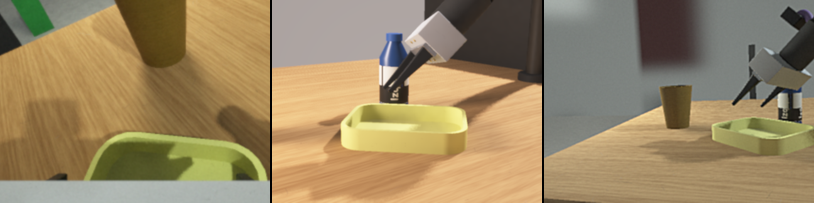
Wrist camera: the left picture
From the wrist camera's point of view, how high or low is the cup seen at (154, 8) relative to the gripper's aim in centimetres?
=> 14.1 up
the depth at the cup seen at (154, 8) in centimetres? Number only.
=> 27.1
